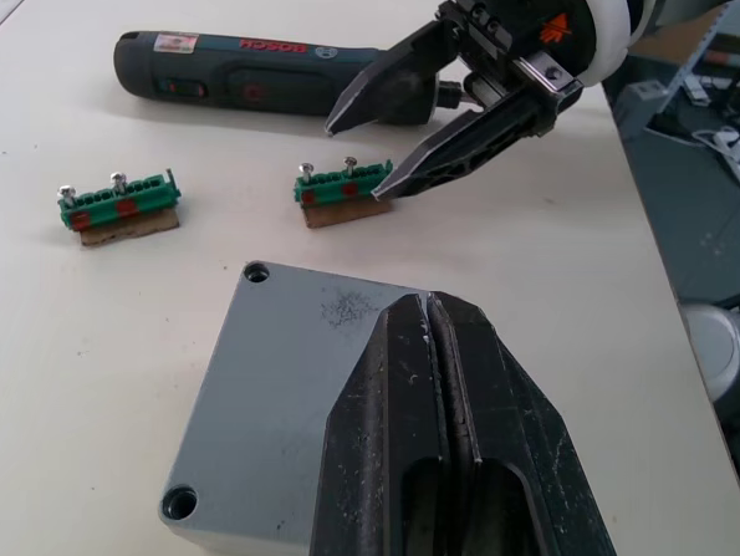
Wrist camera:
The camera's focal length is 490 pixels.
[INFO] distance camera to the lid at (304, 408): 5 in
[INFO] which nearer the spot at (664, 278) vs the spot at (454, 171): the spot at (454, 171)
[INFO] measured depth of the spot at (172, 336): 8 in
